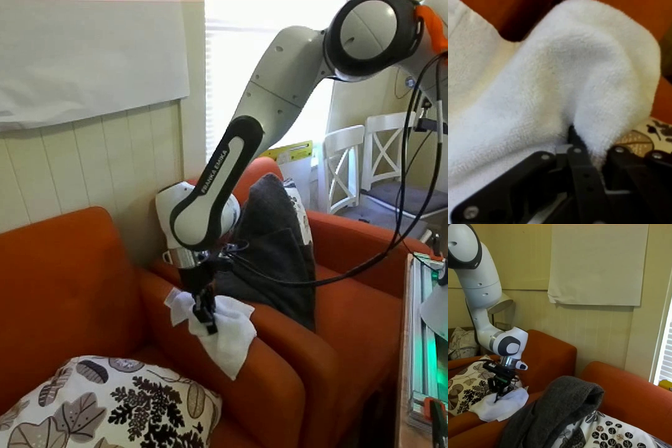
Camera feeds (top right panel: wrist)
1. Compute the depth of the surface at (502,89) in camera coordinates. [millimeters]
137 mm.
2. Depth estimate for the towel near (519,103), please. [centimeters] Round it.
13 cm.
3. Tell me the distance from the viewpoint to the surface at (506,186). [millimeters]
96 mm.
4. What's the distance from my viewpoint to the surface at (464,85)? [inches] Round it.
6 in.
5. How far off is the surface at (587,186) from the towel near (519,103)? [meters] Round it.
0.06 m.
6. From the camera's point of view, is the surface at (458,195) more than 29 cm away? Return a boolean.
False
